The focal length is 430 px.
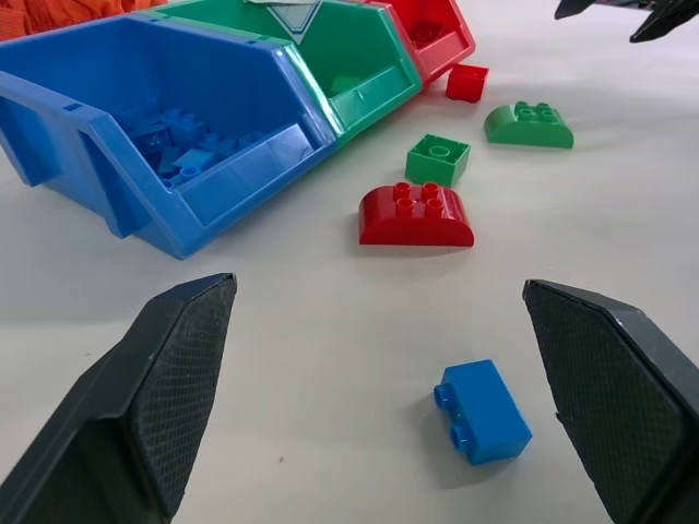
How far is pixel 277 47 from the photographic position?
248 millimetres

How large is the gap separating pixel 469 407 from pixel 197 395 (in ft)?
0.338

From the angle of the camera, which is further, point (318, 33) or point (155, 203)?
point (318, 33)

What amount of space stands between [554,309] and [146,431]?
8.0cm

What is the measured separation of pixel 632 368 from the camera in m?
0.066

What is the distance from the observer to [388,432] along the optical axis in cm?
15.6

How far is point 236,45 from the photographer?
9.95 inches

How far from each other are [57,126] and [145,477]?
19.9 cm

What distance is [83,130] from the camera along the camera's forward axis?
18.0 centimetres

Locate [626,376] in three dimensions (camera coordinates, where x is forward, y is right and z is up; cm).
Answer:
(6.7, 4.4, -1.8)

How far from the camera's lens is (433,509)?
0.135 m

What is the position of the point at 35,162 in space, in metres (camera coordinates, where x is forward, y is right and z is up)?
(0.257, -0.191, 0.062)

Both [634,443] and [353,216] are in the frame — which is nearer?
[634,443]

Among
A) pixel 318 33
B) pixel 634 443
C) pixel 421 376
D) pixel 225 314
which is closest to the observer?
pixel 634 443

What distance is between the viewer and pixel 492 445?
0.140 m

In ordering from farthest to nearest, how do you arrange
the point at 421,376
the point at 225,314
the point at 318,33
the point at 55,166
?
1. the point at 318,33
2. the point at 55,166
3. the point at 421,376
4. the point at 225,314

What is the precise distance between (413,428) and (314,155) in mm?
161

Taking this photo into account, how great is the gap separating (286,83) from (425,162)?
0.097m

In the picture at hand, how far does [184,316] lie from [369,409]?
10.7cm

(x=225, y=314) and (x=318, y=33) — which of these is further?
(x=318, y=33)

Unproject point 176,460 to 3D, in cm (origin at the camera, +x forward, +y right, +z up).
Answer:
(6.9, -2.8, -3.2)

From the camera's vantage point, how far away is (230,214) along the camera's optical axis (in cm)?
20.8

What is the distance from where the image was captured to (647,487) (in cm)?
6.2
